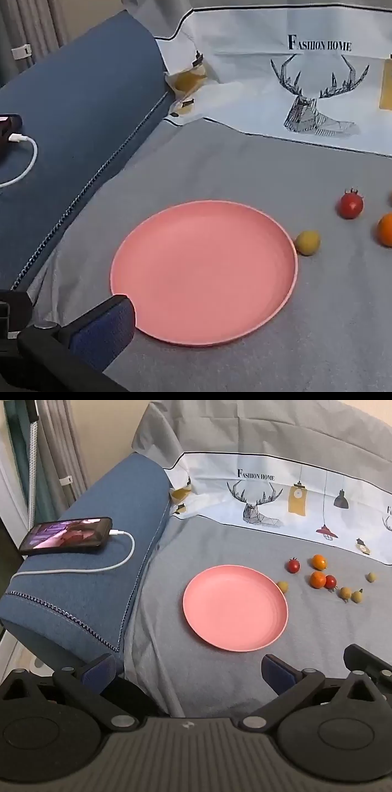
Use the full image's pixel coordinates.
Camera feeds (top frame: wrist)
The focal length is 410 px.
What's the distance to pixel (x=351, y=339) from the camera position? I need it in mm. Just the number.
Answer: 359
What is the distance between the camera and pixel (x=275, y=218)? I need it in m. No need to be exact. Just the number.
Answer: 0.51
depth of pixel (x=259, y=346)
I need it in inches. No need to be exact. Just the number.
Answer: 15
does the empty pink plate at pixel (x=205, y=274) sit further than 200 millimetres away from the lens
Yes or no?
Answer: yes
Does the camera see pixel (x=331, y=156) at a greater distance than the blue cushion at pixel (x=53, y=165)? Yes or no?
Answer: yes
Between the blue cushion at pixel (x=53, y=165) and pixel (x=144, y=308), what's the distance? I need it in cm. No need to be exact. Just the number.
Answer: 20
